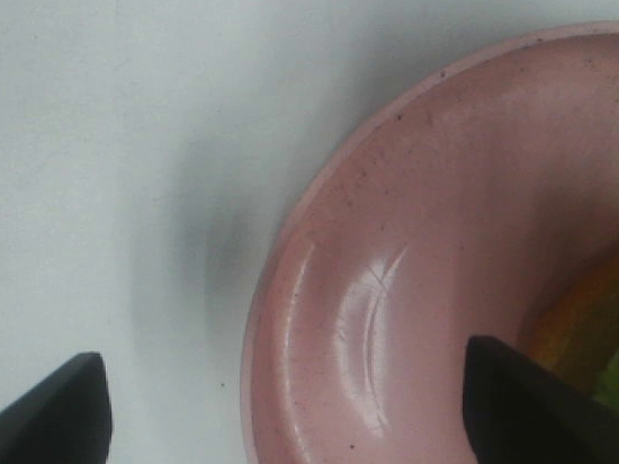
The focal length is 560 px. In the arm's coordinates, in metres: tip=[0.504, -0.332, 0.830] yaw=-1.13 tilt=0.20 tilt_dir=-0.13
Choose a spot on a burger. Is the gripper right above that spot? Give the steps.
Burger: at (591, 324)
Spot straight below the gripper: (266, 324)
Offset right in the image ≈ 0.099 m
Offset up in the image ≈ 0.002 m
Image right, in the arm's axes = (cos(yaw), sin(yaw)) = (cos(-1.13), sin(-1.13)) = (0.427, -0.904)
Image up, in the arm's axes = (-sin(yaw), cos(yaw)) = (0.904, 0.427)
Move = offset right × image right + offset up × image up = 0.099 × (0.427, -0.904) + 0.002 × (0.904, 0.427) = (0.044, -0.089) m
New position = tip + move = (0.504, -0.332) + (0.044, -0.089) = (0.548, -0.421) m
Length of the move = √(0.044² + (-0.089)²) = 0.099 m
Lined up (within 0.02 m)? 0.099 ≥ 0.02, so no
